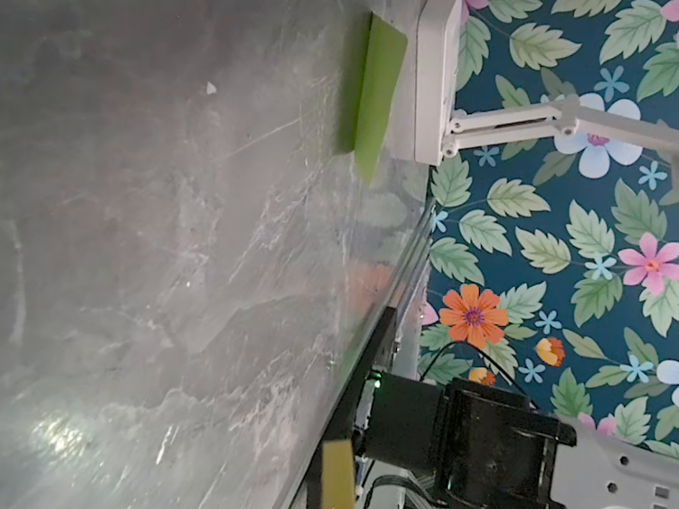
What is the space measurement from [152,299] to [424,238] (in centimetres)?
54.1

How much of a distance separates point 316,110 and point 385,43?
0.270 feet

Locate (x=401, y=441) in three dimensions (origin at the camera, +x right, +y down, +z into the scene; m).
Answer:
(0.046, 0.126, 0.445)

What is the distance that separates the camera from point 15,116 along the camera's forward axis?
120 mm

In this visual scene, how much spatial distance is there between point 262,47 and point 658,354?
27.04 inches

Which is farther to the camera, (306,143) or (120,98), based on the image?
(306,143)

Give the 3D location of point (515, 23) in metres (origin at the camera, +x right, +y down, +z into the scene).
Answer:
(0.190, -0.235, 0.626)

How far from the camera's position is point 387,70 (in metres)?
0.339

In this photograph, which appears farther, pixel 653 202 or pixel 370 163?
pixel 653 202

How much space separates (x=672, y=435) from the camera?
0.770 metres

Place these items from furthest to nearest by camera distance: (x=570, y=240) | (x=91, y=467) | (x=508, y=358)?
(x=508, y=358)
(x=570, y=240)
(x=91, y=467)

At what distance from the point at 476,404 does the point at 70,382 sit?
32.7 centimetres

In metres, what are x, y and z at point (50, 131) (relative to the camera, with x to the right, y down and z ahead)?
(-0.063, -0.026, 0.130)

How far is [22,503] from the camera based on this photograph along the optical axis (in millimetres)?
147

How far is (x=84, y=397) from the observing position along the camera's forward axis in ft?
0.526

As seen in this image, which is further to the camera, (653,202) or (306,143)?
(653,202)

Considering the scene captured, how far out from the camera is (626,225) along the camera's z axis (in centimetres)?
68.0

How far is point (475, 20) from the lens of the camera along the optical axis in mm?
637

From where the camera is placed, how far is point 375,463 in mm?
454

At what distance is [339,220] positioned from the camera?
35.5cm

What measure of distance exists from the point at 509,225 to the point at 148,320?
60.7 cm

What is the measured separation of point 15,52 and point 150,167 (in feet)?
0.174

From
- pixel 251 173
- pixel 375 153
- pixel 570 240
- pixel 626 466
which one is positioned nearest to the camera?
pixel 251 173
